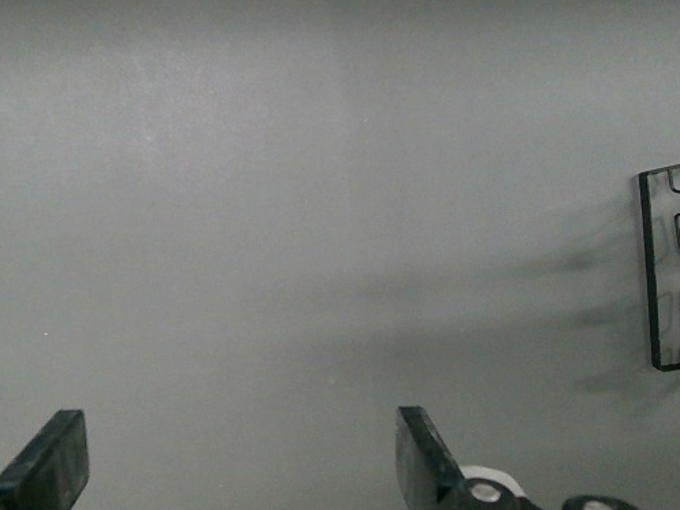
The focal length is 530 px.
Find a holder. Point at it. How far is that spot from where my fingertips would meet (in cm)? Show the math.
Where the fingertips would meet: at (243, 442), depth ≈ 16.4 cm
Holder: at (671, 263), depth ≈ 58.3 cm
Ahead = object depth - fingertip depth = 58.3 - 16.4 = 41.9 cm
Right of the fingertips ≈ 44.8 cm
Down from the fingertips ≈ -3.9 cm
Distance = √(ahead² + right² + down²) = √(41.9² + 44.8² + (-3.9)²) = 61.5 cm
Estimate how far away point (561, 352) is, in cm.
59.8
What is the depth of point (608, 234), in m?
0.579
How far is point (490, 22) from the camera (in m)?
0.549
